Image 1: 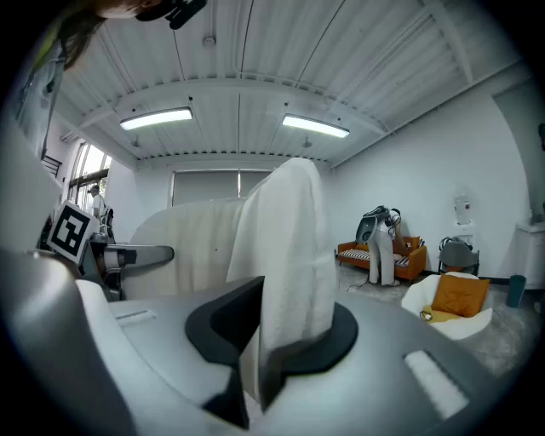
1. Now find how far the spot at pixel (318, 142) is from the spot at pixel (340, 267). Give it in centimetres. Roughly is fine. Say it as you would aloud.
two hundred eighty-eight centimetres
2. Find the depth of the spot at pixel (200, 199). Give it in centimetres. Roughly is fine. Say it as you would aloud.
two hundred eighty-six centimetres
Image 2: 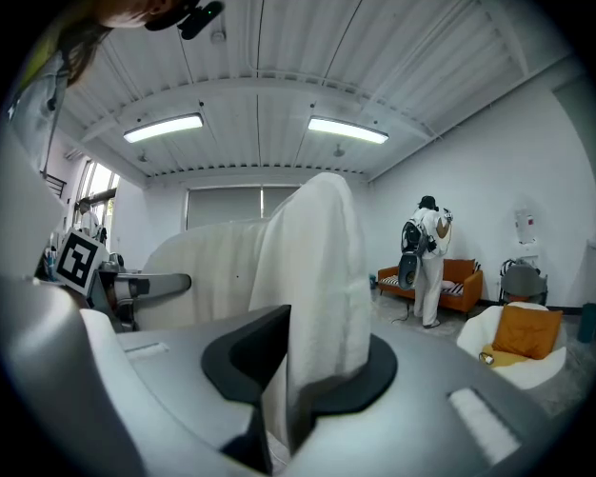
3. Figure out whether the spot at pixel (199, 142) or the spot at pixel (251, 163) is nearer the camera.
the spot at pixel (199, 142)
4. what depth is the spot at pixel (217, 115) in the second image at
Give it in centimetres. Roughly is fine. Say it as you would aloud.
one hundred forty centimetres
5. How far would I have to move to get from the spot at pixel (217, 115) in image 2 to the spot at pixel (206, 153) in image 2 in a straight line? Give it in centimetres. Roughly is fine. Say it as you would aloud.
ninety-five centimetres
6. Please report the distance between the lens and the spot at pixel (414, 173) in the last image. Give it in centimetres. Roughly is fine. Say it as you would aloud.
two hundred nine centimetres
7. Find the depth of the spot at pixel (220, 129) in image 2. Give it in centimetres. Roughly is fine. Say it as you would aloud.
one hundred sixty-five centimetres
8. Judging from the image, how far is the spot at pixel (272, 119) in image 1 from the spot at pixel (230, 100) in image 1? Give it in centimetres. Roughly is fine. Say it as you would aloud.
seventy-six centimetres
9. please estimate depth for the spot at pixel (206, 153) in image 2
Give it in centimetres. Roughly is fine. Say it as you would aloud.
two hundred thirteen centimetres
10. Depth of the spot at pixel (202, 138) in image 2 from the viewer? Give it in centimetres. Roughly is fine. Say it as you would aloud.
one hundred seventy-five centimetres
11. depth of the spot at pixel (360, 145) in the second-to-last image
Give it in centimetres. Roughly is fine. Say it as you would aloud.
two hundred forty centimetres
